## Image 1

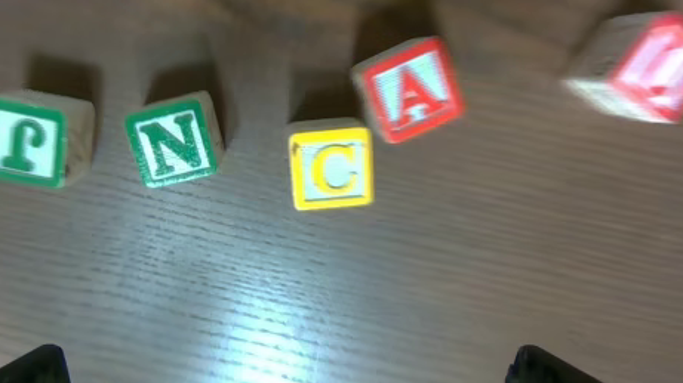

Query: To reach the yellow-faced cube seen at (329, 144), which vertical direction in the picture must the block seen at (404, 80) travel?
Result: Down
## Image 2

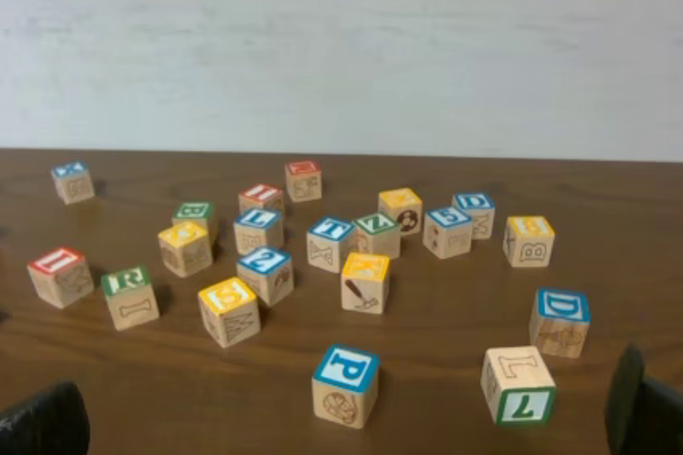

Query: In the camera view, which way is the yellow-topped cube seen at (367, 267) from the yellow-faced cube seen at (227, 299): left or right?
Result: Right
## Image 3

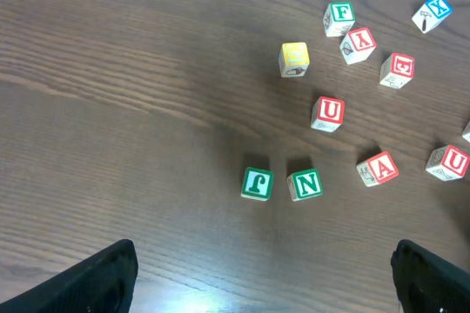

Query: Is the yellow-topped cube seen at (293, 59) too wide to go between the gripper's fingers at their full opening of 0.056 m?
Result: Nope
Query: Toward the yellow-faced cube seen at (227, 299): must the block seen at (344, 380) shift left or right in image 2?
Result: Left
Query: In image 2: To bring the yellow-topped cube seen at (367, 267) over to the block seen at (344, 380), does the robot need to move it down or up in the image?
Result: Down
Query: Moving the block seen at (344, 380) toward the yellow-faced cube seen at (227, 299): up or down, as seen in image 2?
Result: Up
